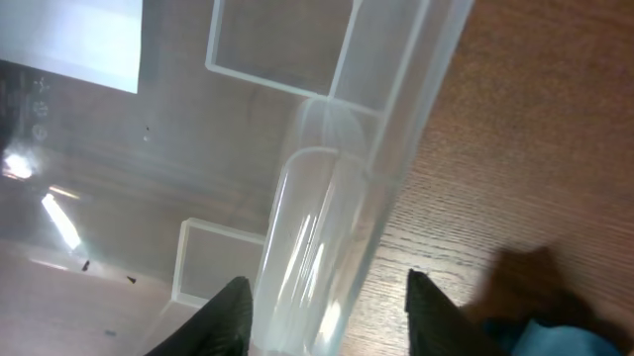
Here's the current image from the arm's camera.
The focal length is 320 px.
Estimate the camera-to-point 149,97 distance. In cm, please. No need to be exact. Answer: 20 centimetres
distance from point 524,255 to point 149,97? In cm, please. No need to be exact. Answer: 27 centimetres
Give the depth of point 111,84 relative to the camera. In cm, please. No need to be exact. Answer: 20 centimetres
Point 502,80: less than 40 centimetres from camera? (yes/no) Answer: yes
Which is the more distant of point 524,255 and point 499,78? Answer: point 524,255
